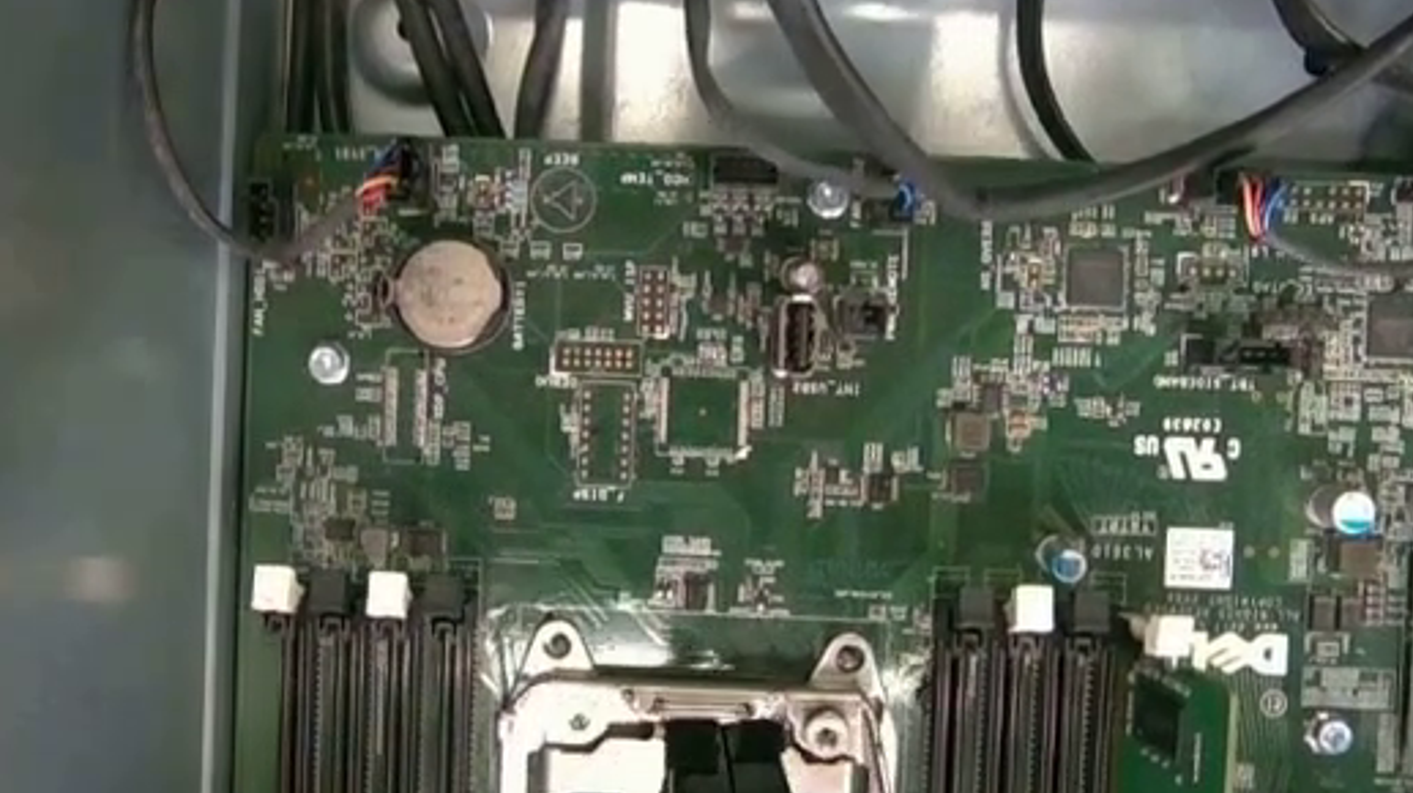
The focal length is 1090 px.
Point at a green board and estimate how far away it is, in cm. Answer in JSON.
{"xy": [1007, 389], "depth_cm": 20.7}
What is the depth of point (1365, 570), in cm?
20.2
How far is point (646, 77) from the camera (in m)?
0.221
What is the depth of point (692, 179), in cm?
20.7
